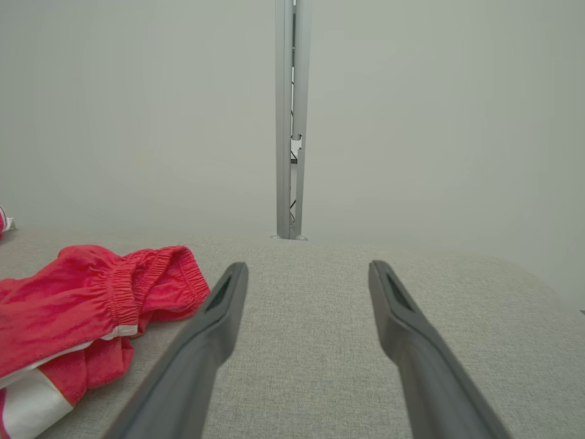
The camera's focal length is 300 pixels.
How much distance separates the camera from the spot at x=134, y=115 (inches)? 29.3 in
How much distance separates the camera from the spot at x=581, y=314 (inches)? 13.6 in
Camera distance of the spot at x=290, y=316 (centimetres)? 30.0 cm
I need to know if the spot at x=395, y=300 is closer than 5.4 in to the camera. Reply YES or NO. YES
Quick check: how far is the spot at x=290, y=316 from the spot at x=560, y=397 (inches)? 9.5 in
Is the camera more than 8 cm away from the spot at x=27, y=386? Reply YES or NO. YES
